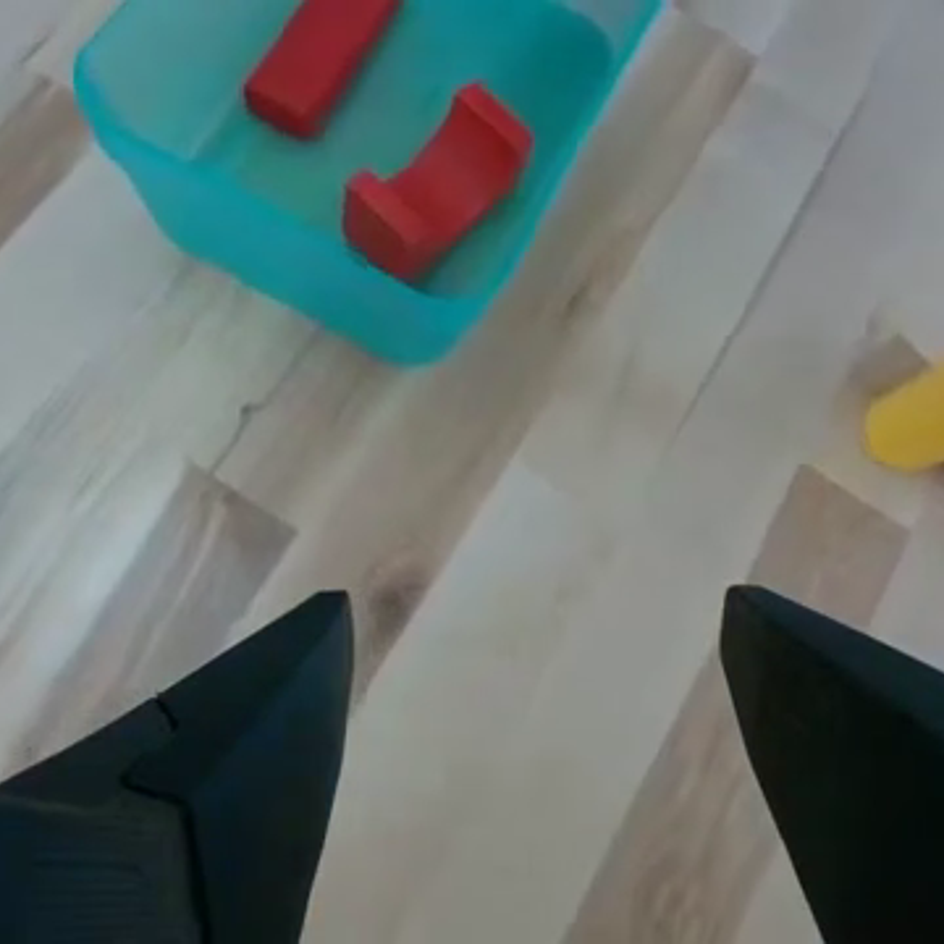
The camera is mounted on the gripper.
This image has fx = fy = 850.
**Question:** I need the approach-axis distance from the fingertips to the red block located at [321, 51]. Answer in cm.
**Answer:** About 22.7 cm.

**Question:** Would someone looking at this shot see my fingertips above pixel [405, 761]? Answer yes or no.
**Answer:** Yes.

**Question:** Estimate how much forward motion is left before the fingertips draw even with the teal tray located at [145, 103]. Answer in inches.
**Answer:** 7.0 in from the fingertips.

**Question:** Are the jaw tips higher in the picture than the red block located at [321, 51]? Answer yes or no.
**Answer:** No.

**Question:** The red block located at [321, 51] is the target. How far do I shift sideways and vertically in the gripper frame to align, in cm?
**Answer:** Move 5.9 cm to the left and 9.5 cm up.

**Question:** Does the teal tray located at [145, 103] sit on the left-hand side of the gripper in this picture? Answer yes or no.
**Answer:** yes

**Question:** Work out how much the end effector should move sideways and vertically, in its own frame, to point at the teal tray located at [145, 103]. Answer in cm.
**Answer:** In the gripper's frame, pointing the fingers straight at the teal tray located at [145, 103] calls for a shift of 10.5 cm to the left and 7.5 cm up.

